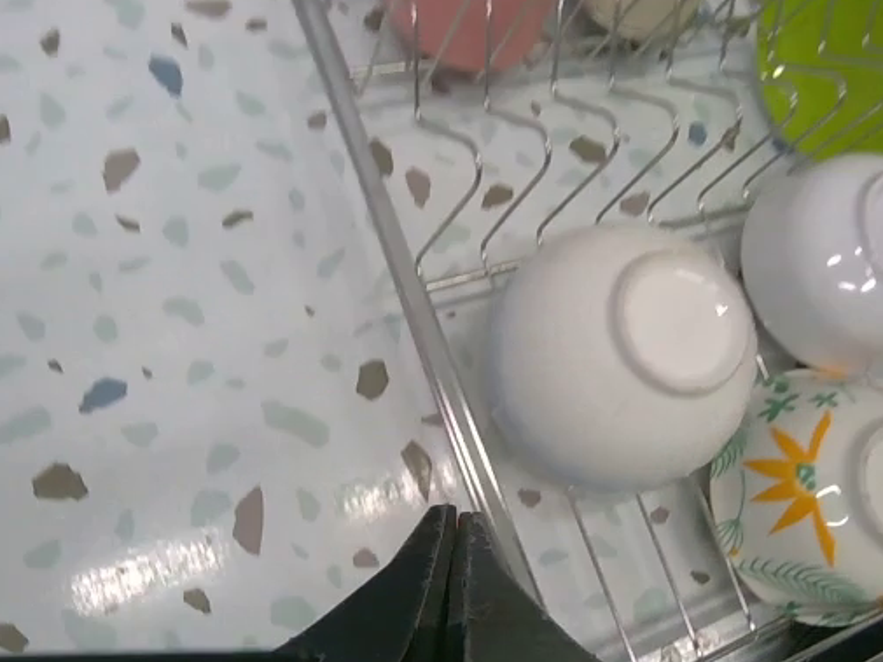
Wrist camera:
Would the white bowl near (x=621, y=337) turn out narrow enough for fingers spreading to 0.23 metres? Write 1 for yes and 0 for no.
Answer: 1
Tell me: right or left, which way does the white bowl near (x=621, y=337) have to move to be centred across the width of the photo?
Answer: Left.
